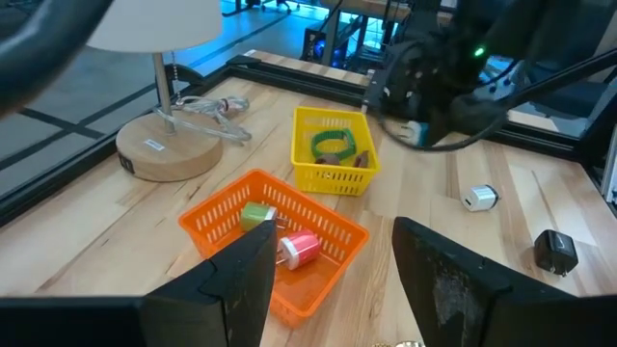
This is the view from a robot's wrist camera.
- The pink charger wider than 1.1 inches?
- Yes
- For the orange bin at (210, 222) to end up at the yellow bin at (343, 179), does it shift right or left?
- Right
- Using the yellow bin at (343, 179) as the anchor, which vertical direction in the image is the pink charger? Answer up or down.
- Down
